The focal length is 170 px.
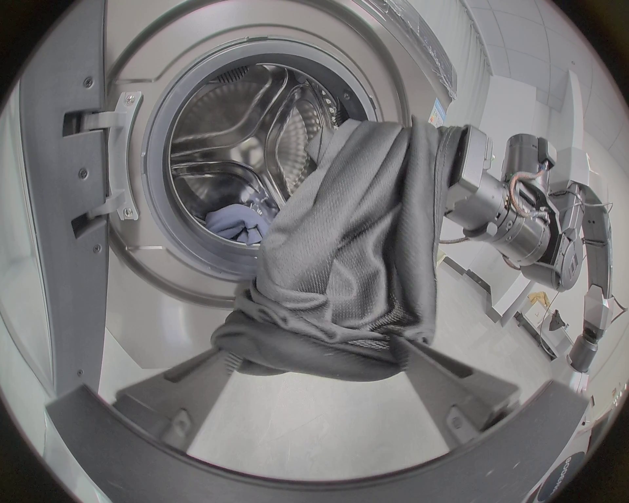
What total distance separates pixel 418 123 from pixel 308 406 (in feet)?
1.809

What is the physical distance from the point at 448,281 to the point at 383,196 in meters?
1.894

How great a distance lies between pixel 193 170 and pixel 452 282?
6.929 feet

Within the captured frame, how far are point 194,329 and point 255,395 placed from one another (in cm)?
23.5

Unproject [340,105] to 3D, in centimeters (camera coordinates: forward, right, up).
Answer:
(20.8, 4.0, 22.0)

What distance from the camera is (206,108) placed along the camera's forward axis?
0.285 meters

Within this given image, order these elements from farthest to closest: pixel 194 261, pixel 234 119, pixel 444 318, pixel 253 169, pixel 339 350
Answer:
1. pixel 444 318
2. pixel 253 169
3. pixel 234 119
4. pixel 194 261
5. pixel 339 350

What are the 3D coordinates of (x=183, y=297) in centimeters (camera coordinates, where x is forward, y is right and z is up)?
(20.6, -19.2, -6.9)

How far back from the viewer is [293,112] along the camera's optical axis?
15.22 inches

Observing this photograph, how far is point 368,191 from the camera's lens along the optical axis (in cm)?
8.8

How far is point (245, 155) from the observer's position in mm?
382

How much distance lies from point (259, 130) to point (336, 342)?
0.466m

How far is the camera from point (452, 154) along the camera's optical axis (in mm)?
81

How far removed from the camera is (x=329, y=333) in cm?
7.7

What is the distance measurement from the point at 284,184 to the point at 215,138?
0.769ft

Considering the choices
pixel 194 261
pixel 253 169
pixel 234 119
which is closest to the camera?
pixel 194 261

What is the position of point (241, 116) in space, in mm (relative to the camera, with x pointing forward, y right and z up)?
(327, -176, 324)

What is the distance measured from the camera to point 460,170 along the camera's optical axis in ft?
0.251

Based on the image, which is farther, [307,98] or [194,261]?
[307,98]

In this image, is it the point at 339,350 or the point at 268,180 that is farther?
the point at 268,180

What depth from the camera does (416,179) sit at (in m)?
0.081

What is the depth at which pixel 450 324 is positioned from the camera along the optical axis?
82.2 cm

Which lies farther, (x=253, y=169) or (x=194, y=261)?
(x=253, y=169)
